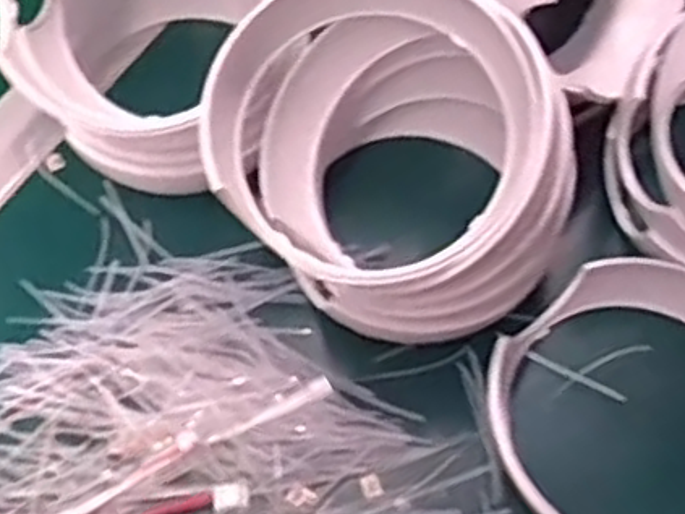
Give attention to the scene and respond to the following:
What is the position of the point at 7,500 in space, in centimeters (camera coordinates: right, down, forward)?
(-12.7, 9.2, 38.1)

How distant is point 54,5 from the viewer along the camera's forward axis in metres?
0.430

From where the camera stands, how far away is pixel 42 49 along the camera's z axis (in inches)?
16.44

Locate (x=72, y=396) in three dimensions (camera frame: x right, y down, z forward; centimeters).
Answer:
(-10.7, 5.5, 39.8)

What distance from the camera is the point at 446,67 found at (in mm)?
405

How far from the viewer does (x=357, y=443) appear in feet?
1.277

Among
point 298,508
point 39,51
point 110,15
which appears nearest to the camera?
point 298,508

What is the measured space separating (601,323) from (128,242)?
0.206m

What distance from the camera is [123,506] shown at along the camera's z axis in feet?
1.234

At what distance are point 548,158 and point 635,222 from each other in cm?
9.6

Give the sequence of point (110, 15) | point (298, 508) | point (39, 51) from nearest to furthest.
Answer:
1. point (298, 508)
2. point (39, 51)
3. point (110, 15)

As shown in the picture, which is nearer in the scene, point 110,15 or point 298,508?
point 298,508

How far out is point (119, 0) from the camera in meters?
0.467

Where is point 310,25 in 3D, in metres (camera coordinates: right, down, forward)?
(-0.012, -0.086, 0.368)

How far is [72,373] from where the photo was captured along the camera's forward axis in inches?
15.82

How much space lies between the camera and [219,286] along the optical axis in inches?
16.47

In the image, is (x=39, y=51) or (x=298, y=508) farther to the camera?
(x=39, y=51)

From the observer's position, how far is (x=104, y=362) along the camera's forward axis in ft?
1.323

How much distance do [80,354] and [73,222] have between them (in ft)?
0.213

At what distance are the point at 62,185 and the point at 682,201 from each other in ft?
0.867

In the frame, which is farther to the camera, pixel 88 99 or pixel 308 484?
pixel 88 99

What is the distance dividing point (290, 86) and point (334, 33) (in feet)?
0.088

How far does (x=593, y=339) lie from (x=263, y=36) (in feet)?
0.626
